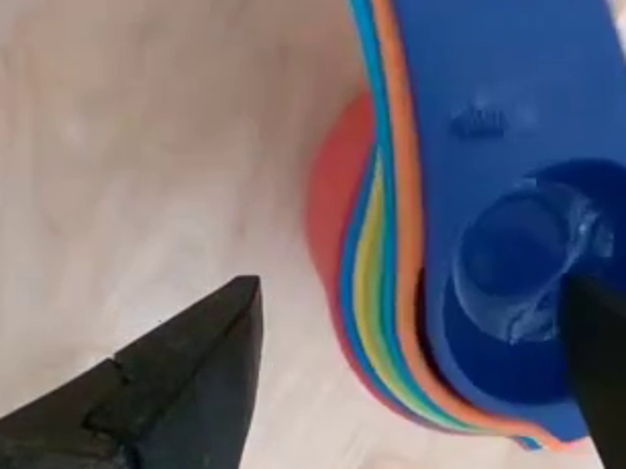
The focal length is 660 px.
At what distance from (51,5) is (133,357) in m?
0.105

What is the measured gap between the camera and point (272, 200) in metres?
0.176

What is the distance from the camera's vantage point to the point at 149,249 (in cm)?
17.3

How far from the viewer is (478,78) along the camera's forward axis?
9.9 cm

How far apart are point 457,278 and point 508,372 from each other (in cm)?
2.1

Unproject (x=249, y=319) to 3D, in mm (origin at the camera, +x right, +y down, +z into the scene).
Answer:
(-9, 12, 95)

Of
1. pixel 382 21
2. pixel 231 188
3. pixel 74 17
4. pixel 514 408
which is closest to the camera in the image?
pixel 382 21

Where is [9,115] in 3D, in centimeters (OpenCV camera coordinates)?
(-7.0, -2.8, 15.4)

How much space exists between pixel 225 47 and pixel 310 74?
23 millimetres

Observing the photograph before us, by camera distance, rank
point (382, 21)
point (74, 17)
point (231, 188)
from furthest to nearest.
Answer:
point (231, 188) > point (74, 17) > point (382, 21)

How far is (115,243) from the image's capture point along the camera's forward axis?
171mm

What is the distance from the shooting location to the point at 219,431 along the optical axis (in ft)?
0.276

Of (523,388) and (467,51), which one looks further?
(523,388)

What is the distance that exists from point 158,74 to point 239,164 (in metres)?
0.030

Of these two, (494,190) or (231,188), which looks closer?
(494,190)

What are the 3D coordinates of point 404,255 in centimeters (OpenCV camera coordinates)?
(1.5, 0.3, 10.6)

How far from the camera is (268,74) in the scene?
0.164 metres

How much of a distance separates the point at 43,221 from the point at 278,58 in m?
0.070

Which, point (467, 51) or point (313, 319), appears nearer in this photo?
point (467, 51)

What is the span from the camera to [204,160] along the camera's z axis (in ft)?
0.551

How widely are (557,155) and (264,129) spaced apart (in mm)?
84

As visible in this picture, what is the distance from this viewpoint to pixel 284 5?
0.159 m

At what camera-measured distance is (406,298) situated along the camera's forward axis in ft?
0.356
